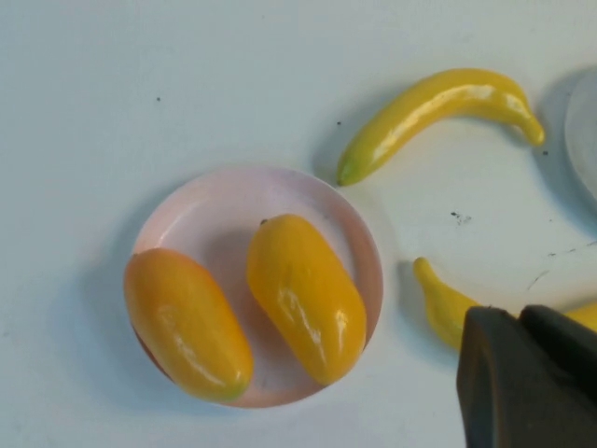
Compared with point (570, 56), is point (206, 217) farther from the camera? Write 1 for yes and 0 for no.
0
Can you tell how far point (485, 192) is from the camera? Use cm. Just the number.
46.6
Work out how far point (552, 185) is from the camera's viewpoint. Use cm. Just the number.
47.0
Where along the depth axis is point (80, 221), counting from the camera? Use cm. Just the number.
44.4
